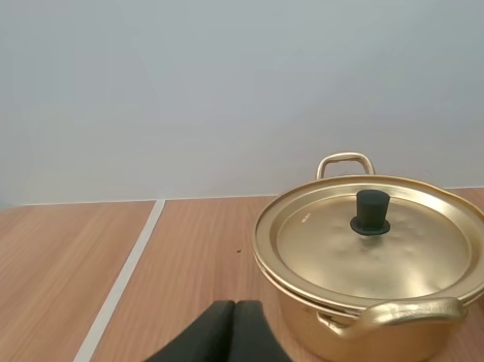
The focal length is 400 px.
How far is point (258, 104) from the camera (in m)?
0.44
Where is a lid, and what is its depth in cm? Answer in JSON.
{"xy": [353, 243], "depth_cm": 26.8}
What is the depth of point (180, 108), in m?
0.44
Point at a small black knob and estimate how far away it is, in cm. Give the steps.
Location: (369, 223)
Opposite edges: (370, 190), (370, 235)
Apparent span = 235 - 190 = 45 px
Real span ≈ 3.1 cm
Depth = focal length · real span / apparent span = 400 · 3.1 / 45 = 27.6 cm
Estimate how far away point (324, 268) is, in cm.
25.4
